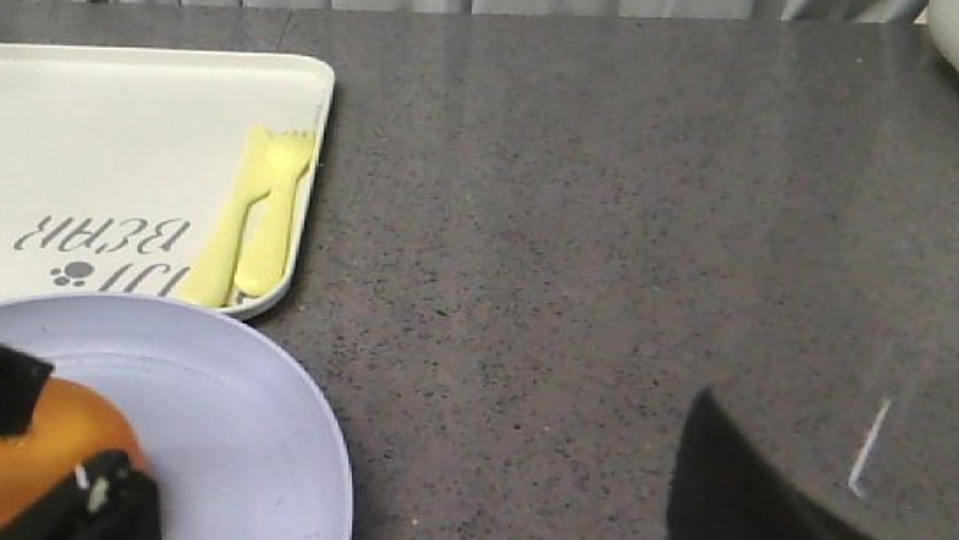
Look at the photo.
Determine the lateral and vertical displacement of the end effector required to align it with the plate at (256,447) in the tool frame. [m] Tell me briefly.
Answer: Move the gripper 0.056 m left and 0.110 m down.
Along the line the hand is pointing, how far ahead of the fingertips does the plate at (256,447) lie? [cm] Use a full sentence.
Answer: Ignoring sideways offset, the plate at (256,447) is ahead of the fingertips along the gripper's axis by 18.8 cm.
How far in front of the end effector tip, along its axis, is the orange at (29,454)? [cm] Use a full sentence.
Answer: The fingertips would draw level with the orange at (29,454) after a forward move of 12.8 cm.
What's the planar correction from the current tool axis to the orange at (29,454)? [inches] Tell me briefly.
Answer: Move 4.4 in left and 2.9 in down.
